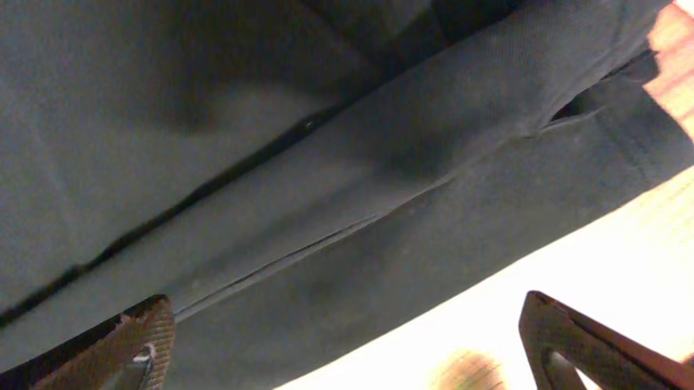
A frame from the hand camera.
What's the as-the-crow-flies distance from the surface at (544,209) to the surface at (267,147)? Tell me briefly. About 5.0in.
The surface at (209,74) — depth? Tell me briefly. About 5.8in.
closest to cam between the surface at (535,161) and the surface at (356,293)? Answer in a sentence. The surface at (535,161) is nearer.
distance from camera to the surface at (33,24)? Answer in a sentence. That's 5.7in.
